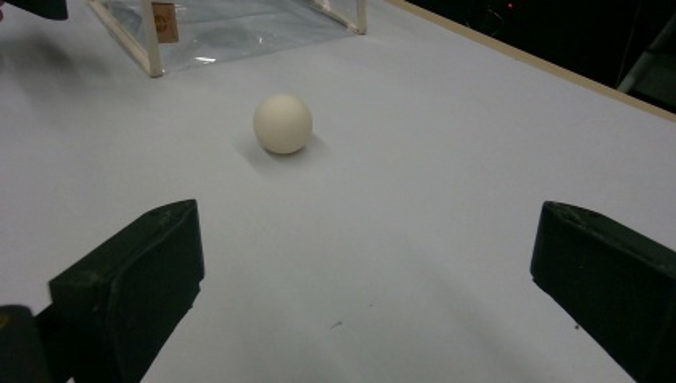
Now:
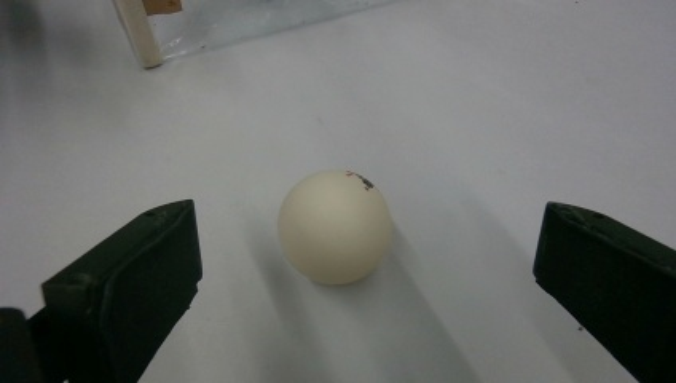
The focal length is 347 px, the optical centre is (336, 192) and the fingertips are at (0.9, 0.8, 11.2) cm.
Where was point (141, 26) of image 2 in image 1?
[154, 49]
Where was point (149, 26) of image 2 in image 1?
[158, 49]
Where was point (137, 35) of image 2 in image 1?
[151, 54]
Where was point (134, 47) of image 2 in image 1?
[146, 62]
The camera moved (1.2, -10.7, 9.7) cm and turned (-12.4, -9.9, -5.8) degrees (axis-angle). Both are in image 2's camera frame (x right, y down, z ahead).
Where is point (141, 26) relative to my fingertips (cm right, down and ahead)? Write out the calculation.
Match in image 1: (154, 49)
Lens distortion: small
Without the rotation = (154, 49) rotated by (12.4, 9.9, 5.8) degrees = (227, -51)
Parallax in x = 227 - 141 = 86 px
Pixels from centre = 227 - 336 = -109 px
Depth = (focal length × move right - pixels from centre × move ahead) / parallax = (347 × 1.2 - (-109) × 9.7) / 86 = (416.4 - (-1057.3)) / 86 = 1473.7 / 86 = 17.1 cm
Right of the camera ≈ -9.7 cm
Down from the camera ≈ -8.3 cm
From the fingertips = (right, down, depth) - fingertips = (-9.7, -8.3, 17.1) - (0.9, 0.8, 11.2) = (-10.6, -9.1, 5.9) cm
Between the fingers? no
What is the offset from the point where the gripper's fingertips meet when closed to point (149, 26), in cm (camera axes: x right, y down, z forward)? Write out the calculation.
Match in image 1: (158, 49)
Lens distortion: small
Without the rotation = (158, 49) rotated by (12.4, 9.9, 5.8) degrees = (231, -51)
Parallax in x = 231 - 149 = 82 px
Pixels from centre = 231 - 336 = -105 px
Depth = (focal length × move right - pixels from centre × move ahead) / parallax = (347 × 1.2 - (-105) × 9.7) / 82 = (416.4 - (-1018.5)) / 82 = 1434.9 / 82 = 17.5 cm
Right of the camera = (x - centre x) × depth / focal length = (149 - 336) × 17.5 / 347 = -9.4 cm
Down from the camera = (y - centre y) × depth / focal length = (26 - 192) × 17.5 / 347 = -8.4 cm
From the fingertips = (right, down, depth) - fingertips = (-9.4, -8.4, 17.5) - (0.9, 0.8, 11.2) = (-10.3, -9.2, 6.3) cm
Between the fingers? no
